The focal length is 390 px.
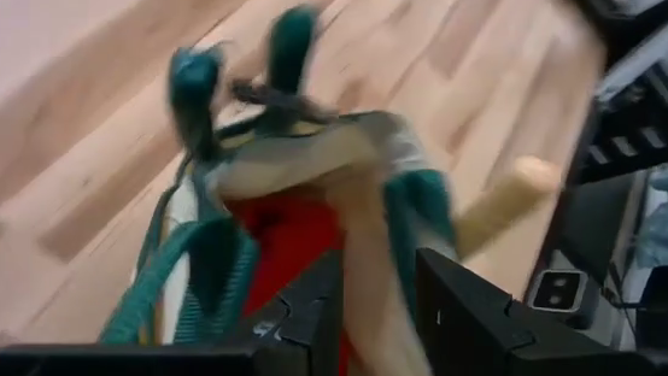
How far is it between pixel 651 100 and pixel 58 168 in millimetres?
767

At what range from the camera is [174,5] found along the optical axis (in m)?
0.285

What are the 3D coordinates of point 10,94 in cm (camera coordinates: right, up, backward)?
(-18.4, 5.3, -22.5)

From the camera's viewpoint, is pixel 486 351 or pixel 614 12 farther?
pixel 614 12

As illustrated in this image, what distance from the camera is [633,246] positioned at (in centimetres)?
209.8

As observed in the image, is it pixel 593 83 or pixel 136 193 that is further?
pixel 593 83

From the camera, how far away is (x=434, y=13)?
424mm

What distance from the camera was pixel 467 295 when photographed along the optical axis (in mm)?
72

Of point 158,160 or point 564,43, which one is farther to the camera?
point 564,43

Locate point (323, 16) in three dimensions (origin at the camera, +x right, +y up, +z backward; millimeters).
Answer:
(-9, 152, -349)

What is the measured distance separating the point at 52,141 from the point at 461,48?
1.271 feet

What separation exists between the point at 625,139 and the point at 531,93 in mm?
308

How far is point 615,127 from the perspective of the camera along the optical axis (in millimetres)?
650

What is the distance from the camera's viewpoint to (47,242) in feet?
0.709

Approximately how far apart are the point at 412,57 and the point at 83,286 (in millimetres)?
336

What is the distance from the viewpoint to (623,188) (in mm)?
2206

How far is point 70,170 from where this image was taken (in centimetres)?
23.0

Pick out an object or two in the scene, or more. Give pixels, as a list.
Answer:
- red cloth [297, 231]
